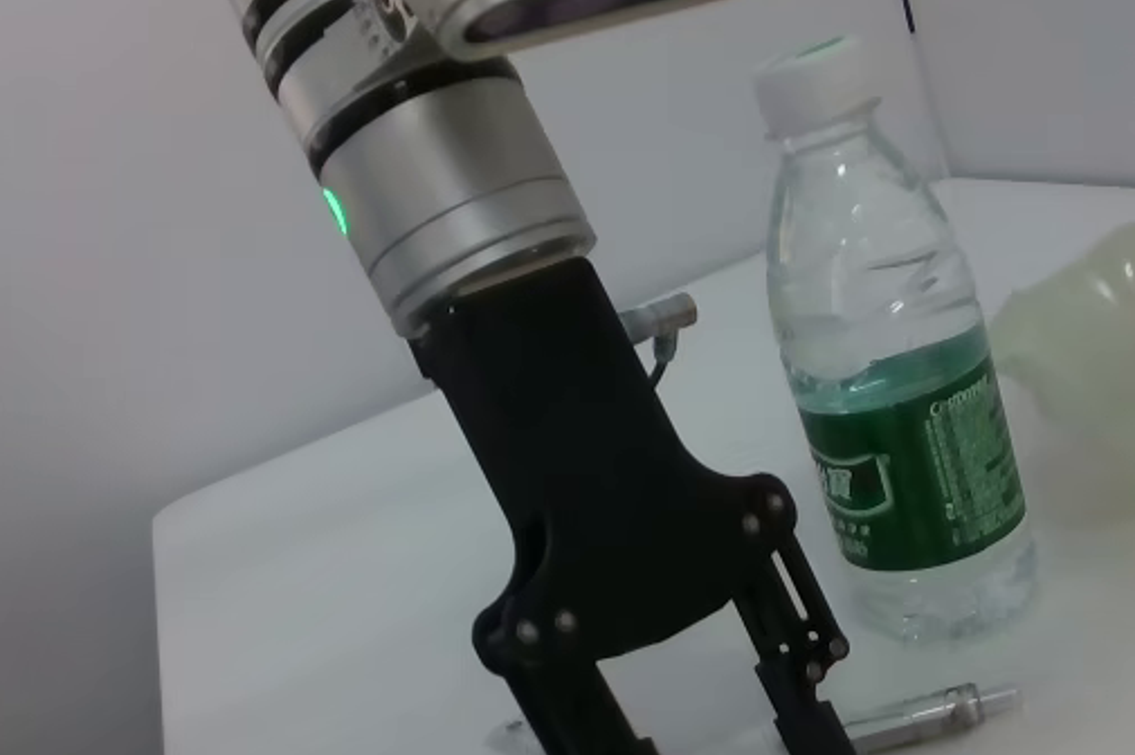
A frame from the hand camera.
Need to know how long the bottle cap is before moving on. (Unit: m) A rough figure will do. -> 0.03 metres.
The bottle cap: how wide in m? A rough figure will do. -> Close to 0.02 metres.
